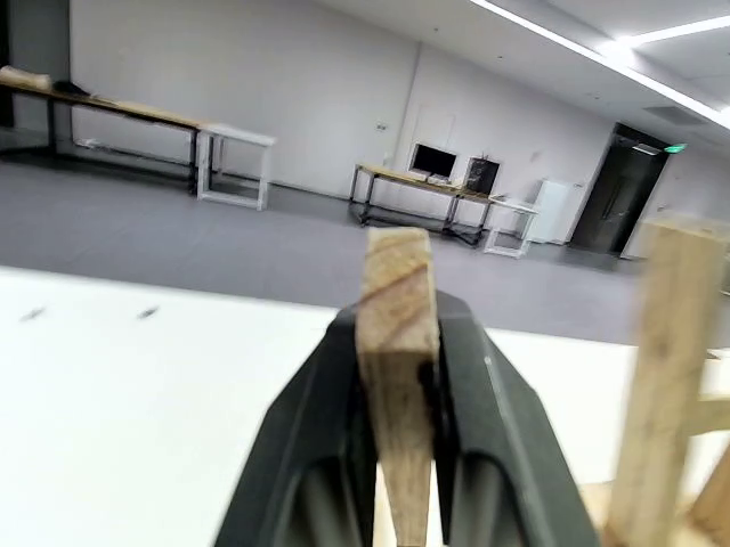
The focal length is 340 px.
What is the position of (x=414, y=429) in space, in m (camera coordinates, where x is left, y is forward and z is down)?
(-0.008, 0.070, 0.028)

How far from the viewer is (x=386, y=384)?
6.3 centimetres

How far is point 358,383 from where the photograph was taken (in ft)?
0.212

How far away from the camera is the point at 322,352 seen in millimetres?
69

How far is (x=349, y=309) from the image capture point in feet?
0.272

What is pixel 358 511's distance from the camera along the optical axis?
0.062 metres

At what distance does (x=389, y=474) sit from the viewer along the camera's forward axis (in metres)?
0.081

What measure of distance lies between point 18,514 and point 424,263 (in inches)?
11.76

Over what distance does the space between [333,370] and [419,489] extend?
4.4 centimetres

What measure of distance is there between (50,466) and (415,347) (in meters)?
0.314

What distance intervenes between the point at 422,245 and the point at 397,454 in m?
0.047

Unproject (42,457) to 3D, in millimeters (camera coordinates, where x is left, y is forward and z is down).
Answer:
(237, 241, 117)

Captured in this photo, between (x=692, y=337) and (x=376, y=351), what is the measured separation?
205 millimetres

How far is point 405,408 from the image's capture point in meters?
0.066

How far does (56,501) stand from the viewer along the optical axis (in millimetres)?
217

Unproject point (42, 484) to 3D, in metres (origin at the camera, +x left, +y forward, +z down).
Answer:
(0.221, 0.224, 0.127)

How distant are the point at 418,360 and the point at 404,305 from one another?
1.1 centimetres

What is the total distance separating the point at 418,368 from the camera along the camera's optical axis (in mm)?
61
